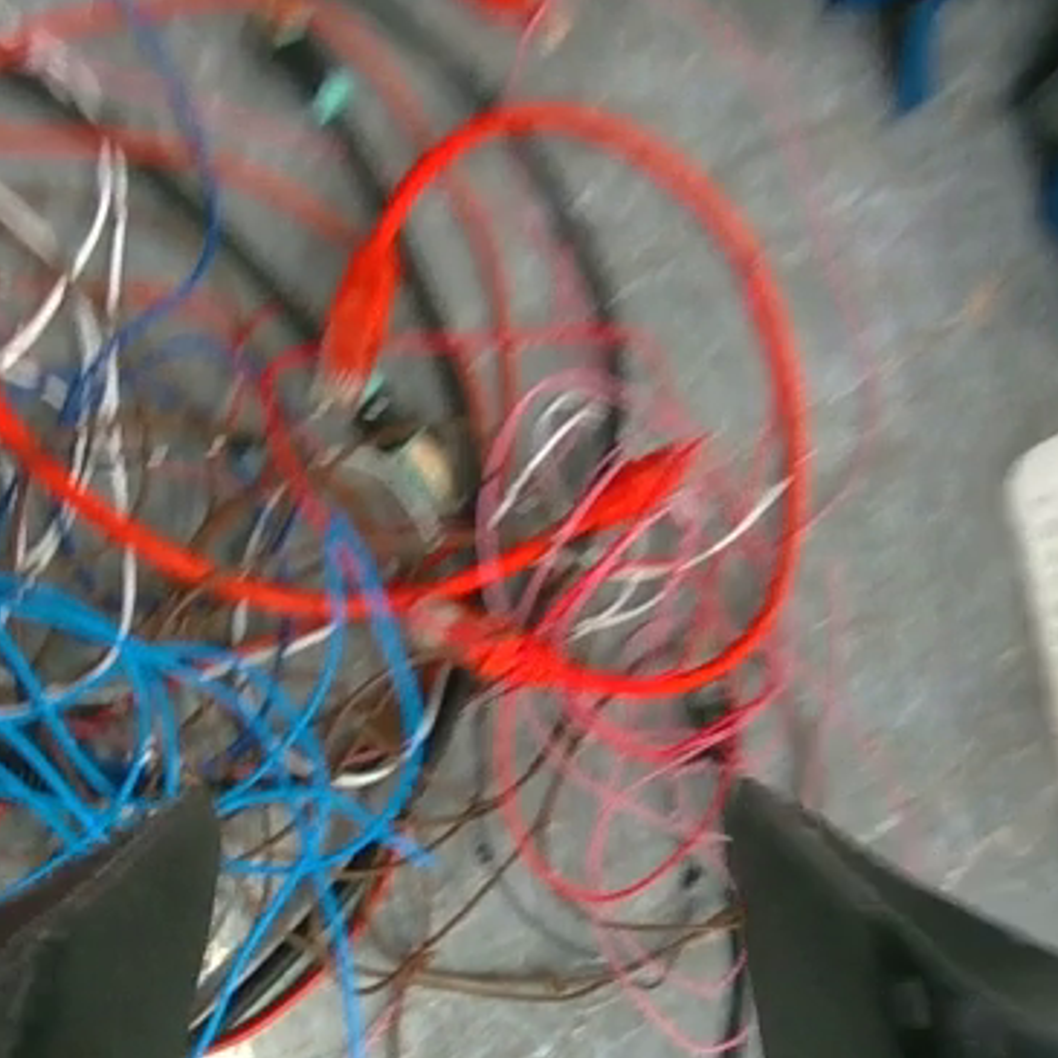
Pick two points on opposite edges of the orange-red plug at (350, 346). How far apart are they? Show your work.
True size ~ 4.0 cm
Endpoints: (336, 402), (376, 248)
Size in pixels = sqrt((376 - 336)**2 + (402 - 248)**2) = 159 px
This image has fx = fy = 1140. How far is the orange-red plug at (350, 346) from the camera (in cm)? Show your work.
Distance = focal length * true size / size in pixels = 1140 * 4.0 / 159 = 28.7 cm
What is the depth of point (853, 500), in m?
0.410
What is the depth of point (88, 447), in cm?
26.1
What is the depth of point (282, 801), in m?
0.284
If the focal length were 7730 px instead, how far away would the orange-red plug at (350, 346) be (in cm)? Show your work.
Distance = focal length * true size / size in pixels = 7730 * 4.0 / 159 = 194.5 cm
